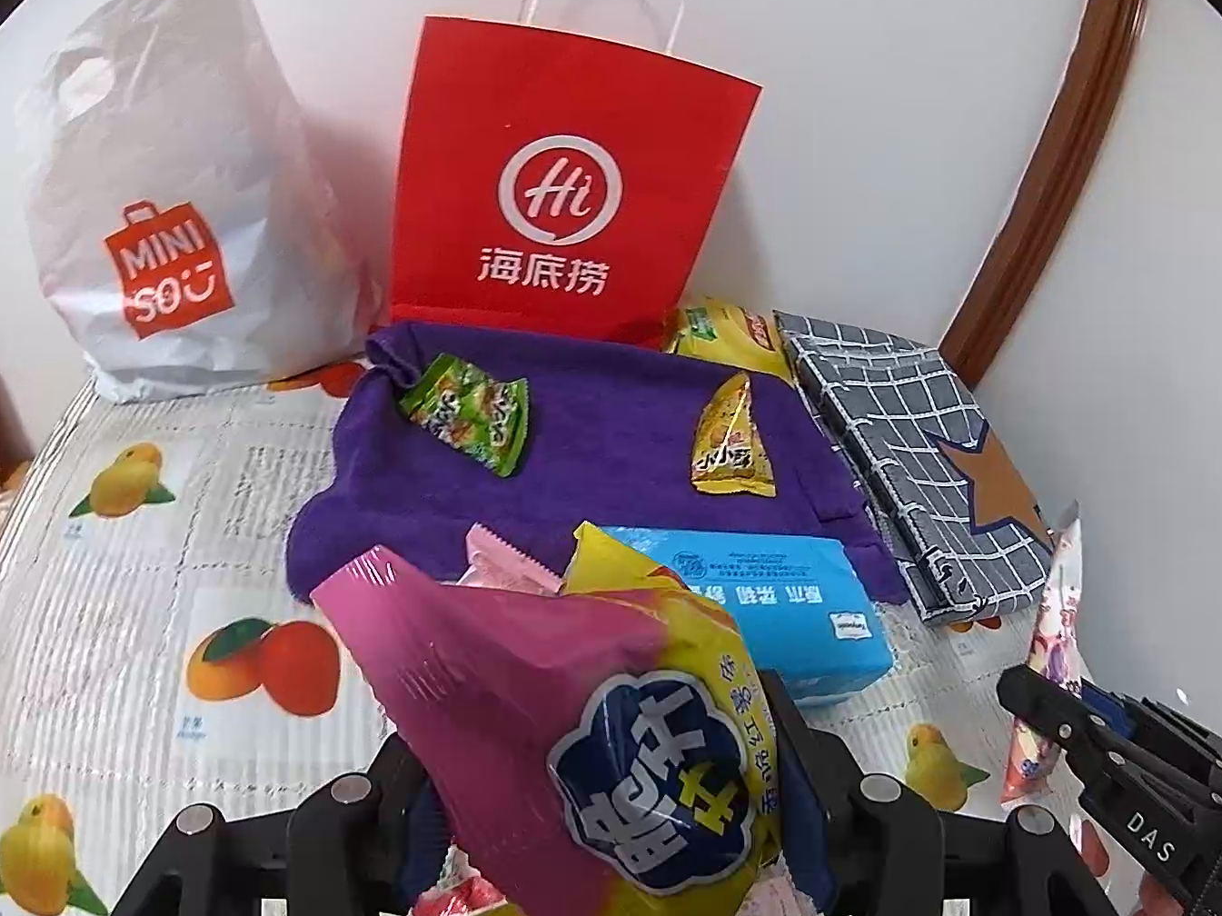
The true width of the green packet @ <475, 413> is 50 mm.
Of the white plastic bag @ <193, 261> and the pink packet @ <1056, 659>, the one farther from the camera is the white plastic bag.
The segment joining the white plastic bag @ <193, 261> and the red paper bag @ <561, 171> has a length of 255 mm.
The distance from the camera to the green packet @ <475, 413> is 326 mm.
